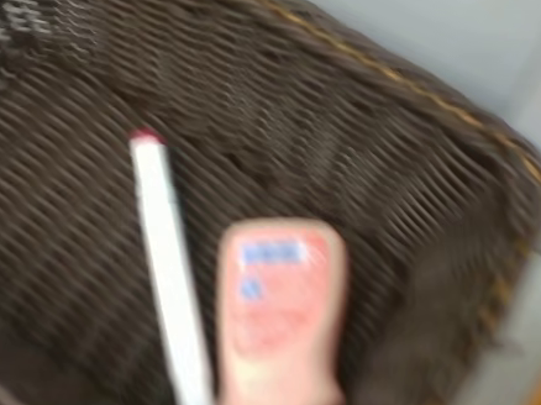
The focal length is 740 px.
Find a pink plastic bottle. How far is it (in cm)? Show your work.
Pixel: (278, 321)
Edges: (217, 356), (334, 360)
Size in pixels = sqrt((334 - 217)^2 + (360 - 356)^2) = 117 px
Actual size: about 4.9 cm
Distance from the camera = focal length * actual size / size in pixels = 740 * 4.9 / 117 = 31.0 cm
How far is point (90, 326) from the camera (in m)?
0.342
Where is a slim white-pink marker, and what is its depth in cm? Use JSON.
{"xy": [174, 296], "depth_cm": 33.1}
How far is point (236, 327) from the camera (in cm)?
30.4
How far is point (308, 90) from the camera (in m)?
0.316
